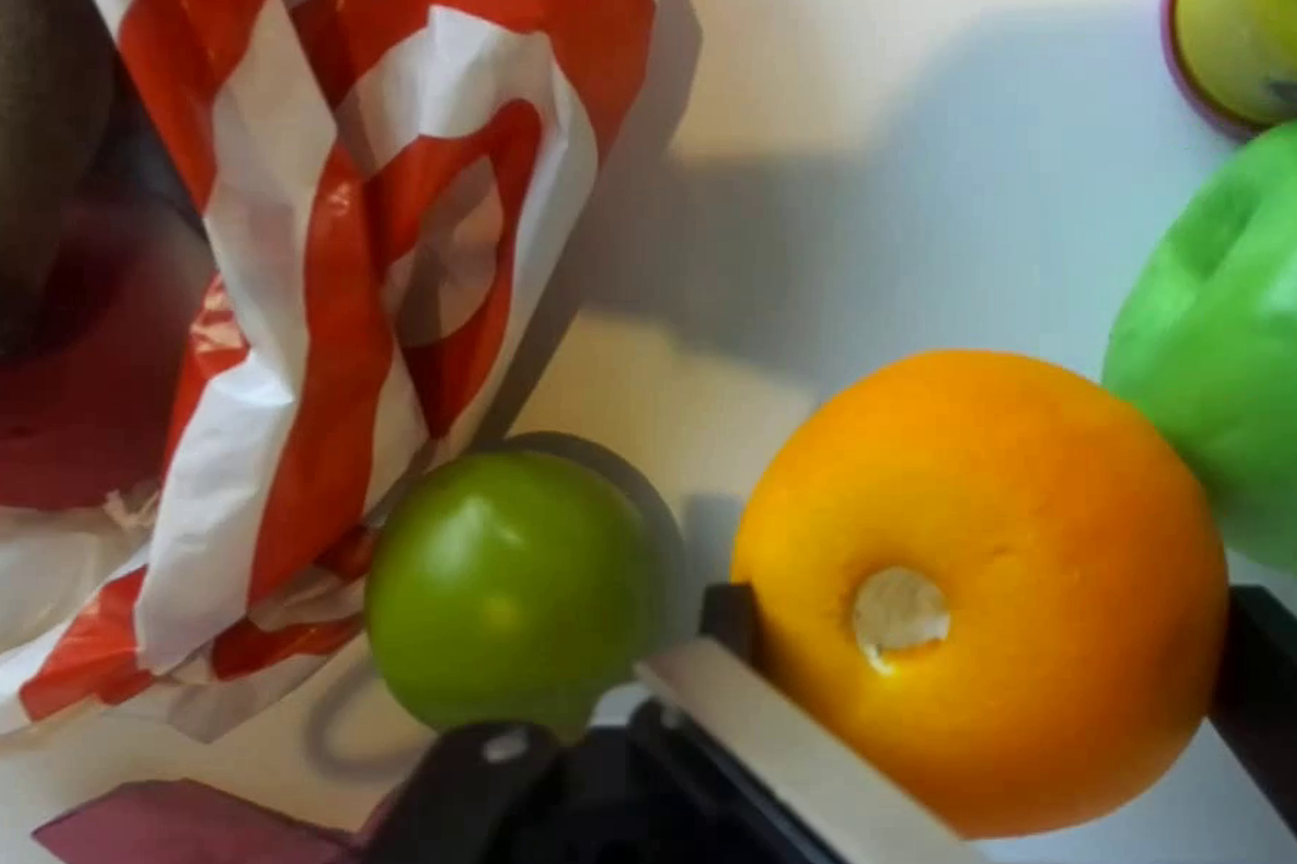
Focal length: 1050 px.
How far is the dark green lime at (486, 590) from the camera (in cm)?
22.2
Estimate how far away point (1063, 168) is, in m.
0.23
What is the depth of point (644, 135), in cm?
24.4
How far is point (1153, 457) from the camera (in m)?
0.14
